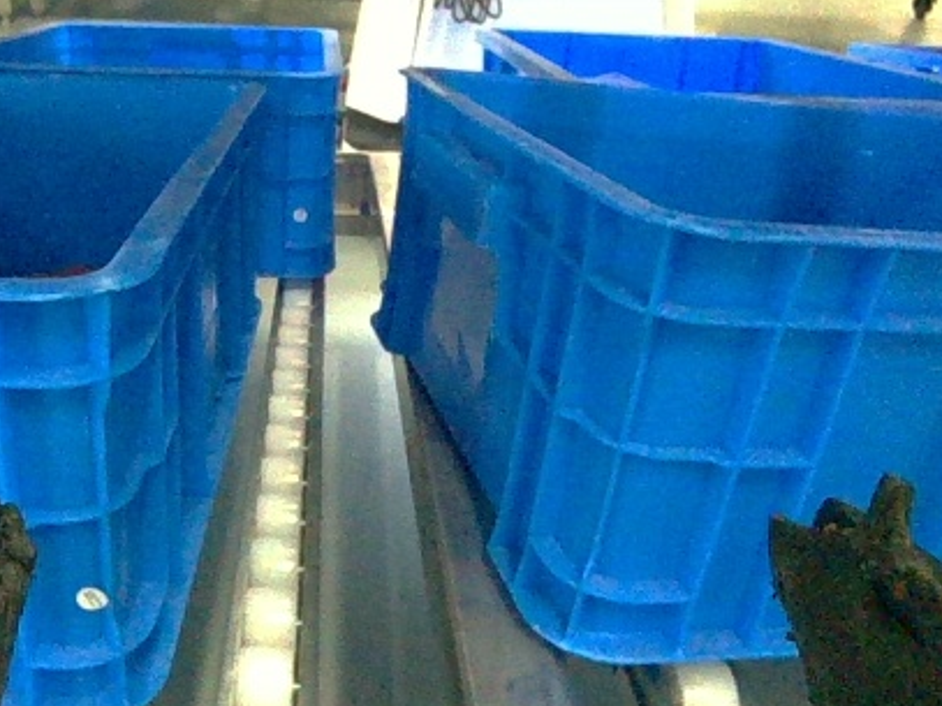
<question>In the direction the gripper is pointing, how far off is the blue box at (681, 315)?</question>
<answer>16.7 centimetres</answer>
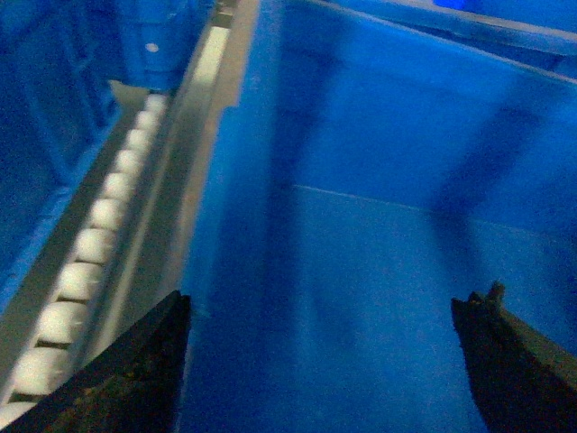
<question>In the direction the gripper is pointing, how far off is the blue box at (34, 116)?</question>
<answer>20.4 centimetres</answer>
